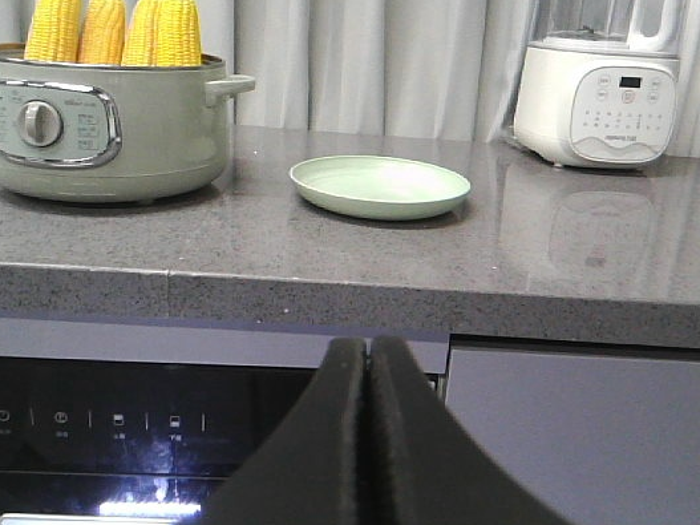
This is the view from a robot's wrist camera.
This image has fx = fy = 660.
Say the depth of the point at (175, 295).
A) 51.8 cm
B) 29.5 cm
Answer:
A) 51.8 cm
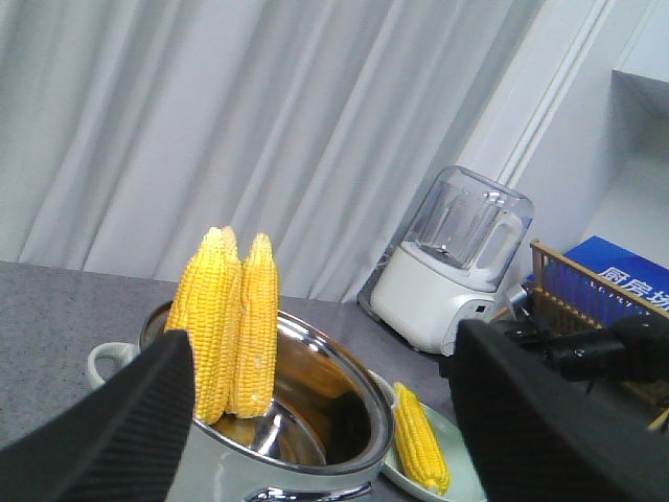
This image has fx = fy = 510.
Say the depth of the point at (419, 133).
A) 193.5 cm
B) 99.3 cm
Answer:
B) 99.3 cm
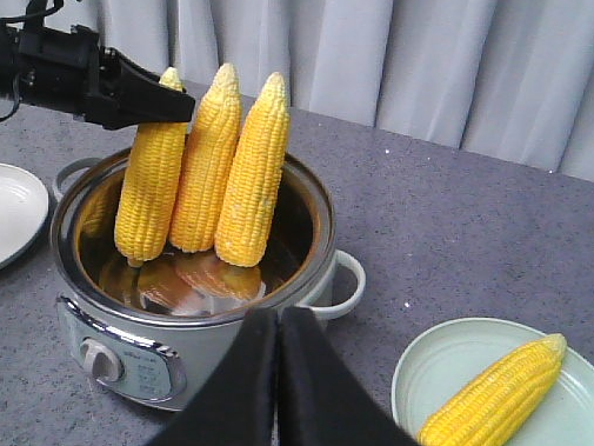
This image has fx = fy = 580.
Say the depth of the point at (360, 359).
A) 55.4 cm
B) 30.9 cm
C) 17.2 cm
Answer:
A) 55.4 cm
